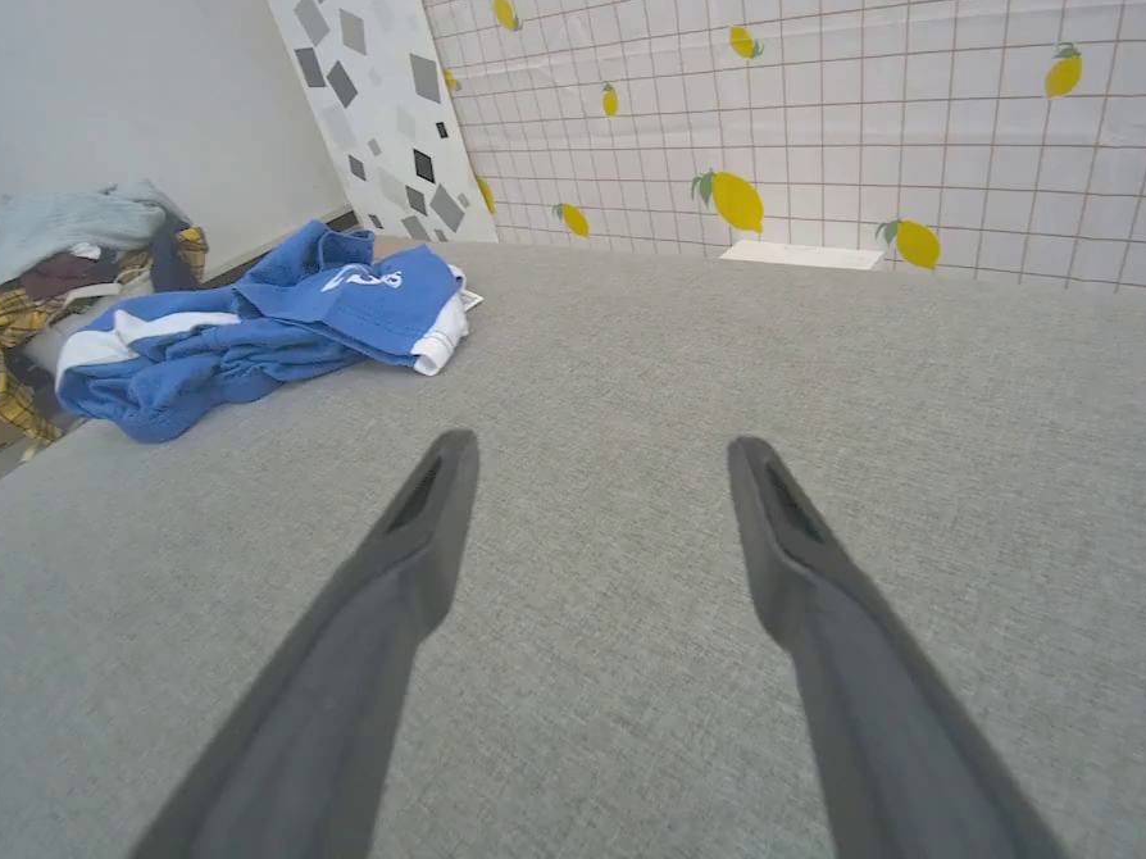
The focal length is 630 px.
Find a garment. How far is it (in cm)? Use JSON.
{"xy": [183, 350], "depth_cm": 38.0}
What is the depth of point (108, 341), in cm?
39.9
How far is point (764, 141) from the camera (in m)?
0.861
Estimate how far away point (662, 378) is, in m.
0.308
